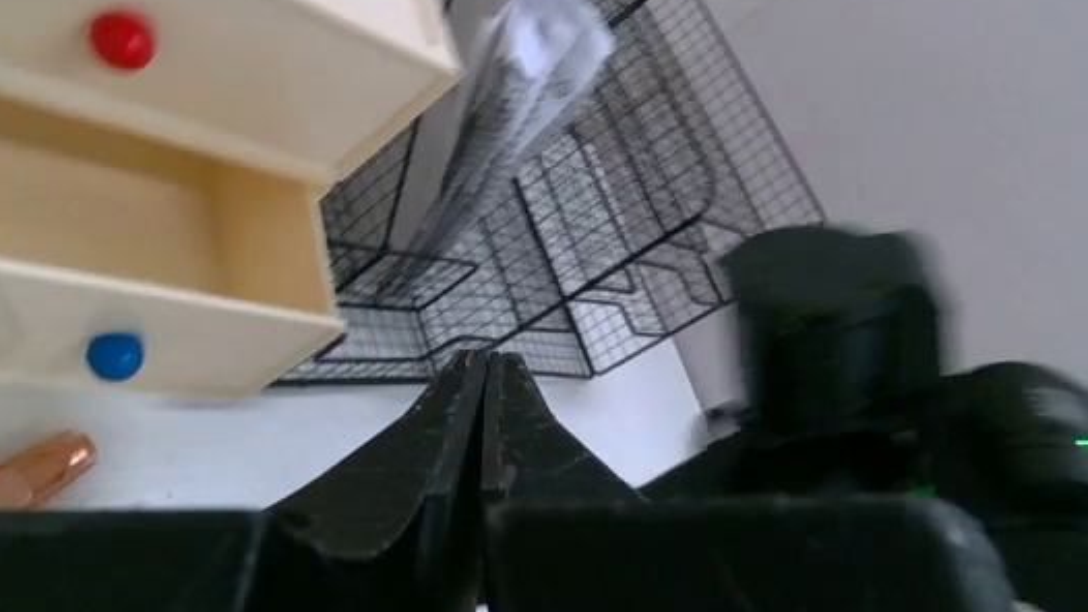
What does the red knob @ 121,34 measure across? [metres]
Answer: 0.018 m
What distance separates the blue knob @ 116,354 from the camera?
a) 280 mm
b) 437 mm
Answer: a) 280 mm
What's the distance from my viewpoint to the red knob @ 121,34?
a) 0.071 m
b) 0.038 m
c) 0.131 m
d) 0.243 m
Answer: d) 0.243 m
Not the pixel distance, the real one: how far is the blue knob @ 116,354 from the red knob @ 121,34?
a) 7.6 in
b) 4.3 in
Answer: b) 4.3 in
